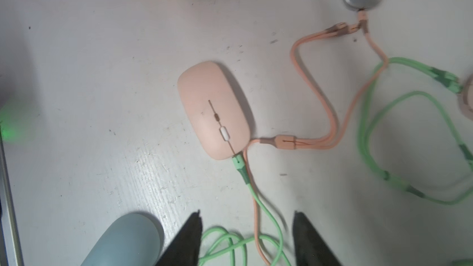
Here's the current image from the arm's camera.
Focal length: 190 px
1. how far left-right is the pale blue wireless mouse near [122, 258] relative to the hand
Tell me briefly.
0.12 meters to the left, approximately.
2. Distance of the pale blue wireless mouse near [122, 258] from the lens? Tell me briefly.
0.17 meters or so.
